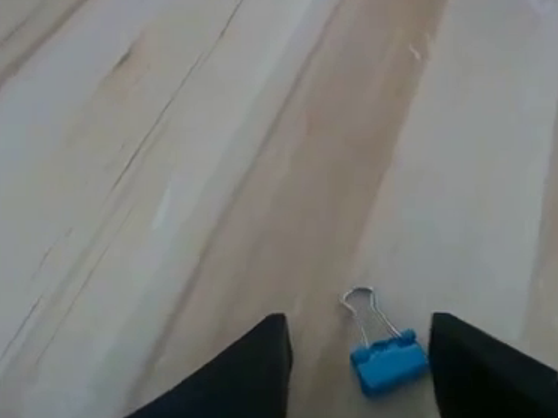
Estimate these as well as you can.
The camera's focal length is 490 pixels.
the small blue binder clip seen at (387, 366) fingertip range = 16 millimetres.
